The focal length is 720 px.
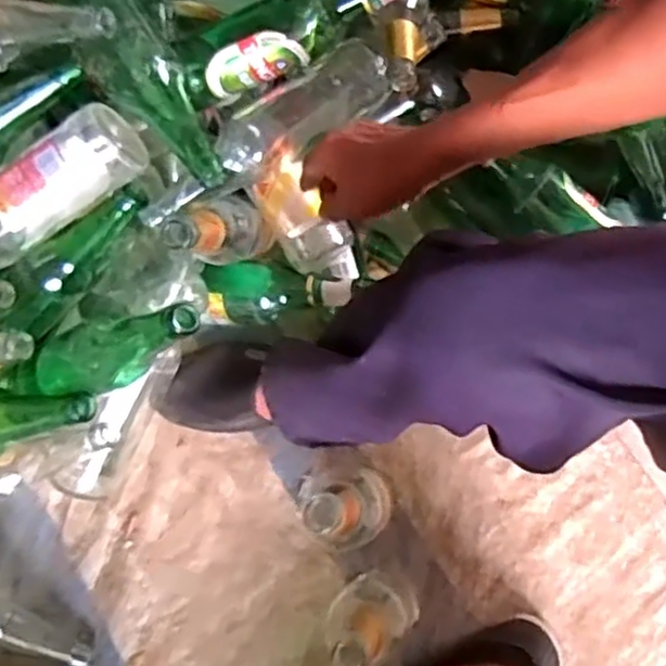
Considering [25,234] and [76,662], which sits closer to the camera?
[25,234]

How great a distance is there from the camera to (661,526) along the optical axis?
734mm

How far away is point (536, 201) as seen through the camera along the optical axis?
728mm

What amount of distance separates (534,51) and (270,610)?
67.1 cm

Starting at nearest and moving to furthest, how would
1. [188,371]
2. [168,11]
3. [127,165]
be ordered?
[127,165] → [168,11] → [188,371]

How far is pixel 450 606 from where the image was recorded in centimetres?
75.8

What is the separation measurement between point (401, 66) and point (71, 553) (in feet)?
1.939

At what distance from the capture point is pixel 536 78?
40.8 centimetres

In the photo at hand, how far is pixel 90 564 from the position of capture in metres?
0.810

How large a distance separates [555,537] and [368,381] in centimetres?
43.7

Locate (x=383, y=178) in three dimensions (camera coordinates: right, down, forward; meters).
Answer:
(0.038, -0.114, 0.514)

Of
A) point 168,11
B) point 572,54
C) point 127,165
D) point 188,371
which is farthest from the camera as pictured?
point 188,371

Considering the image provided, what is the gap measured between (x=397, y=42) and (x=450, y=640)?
1.934 ft

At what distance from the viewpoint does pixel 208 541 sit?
0.805 metres

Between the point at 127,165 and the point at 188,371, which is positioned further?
the point at 188,371

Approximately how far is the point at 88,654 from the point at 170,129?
507mm

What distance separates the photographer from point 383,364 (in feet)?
1.249

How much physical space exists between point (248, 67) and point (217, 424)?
36.2cm

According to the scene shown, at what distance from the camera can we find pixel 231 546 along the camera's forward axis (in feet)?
2.626

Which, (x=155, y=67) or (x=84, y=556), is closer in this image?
(x=155, y=67)

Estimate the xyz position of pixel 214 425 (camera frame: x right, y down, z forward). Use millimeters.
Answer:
(-115, 89, 789)

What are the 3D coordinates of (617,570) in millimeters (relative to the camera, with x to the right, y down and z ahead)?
(294, 240, 735)

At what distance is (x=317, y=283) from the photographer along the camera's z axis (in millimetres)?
736
